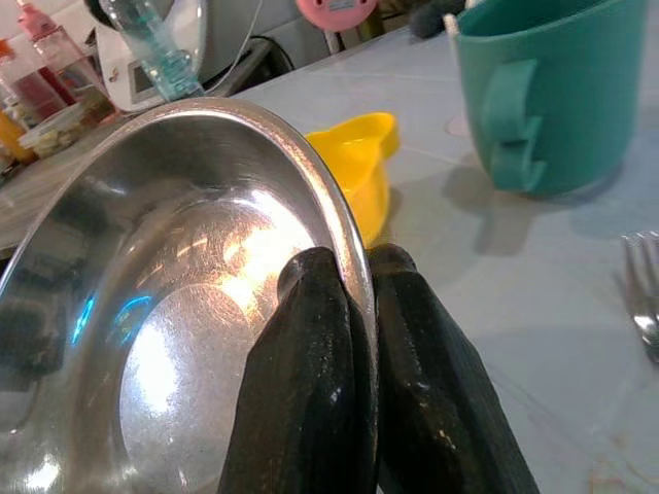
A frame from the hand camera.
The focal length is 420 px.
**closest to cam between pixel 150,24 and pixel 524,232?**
pixel 524,232

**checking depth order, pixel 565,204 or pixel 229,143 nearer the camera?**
pixel 229,143

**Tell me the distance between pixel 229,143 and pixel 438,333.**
around 90 mm

